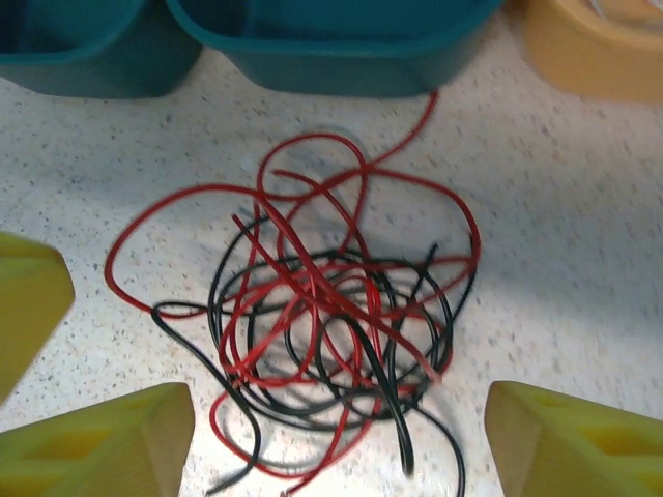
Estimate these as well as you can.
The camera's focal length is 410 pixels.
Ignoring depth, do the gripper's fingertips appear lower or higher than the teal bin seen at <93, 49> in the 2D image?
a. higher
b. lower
b
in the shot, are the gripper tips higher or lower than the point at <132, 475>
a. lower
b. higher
b
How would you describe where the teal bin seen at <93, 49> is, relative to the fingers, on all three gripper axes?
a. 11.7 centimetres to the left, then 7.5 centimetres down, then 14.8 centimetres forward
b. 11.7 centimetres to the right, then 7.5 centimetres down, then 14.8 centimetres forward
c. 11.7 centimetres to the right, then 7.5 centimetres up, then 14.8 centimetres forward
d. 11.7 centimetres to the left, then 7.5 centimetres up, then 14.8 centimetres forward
d
